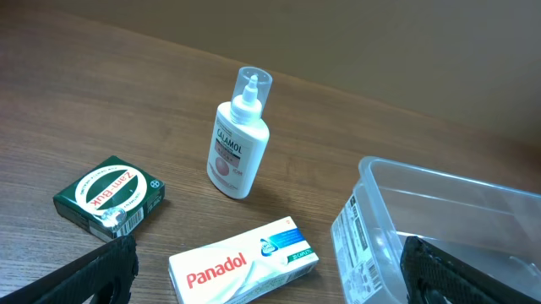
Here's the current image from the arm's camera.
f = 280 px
> Would a gripper starting at the right edge of the image have less or more risk of hitting the green Zam-Buk box at [107, 202] than one at the left edge?
less
> For a grab at the centre of this view, which way would the grab be too far relative to the green Zam-Buk box at [107, 202], right or left?
right
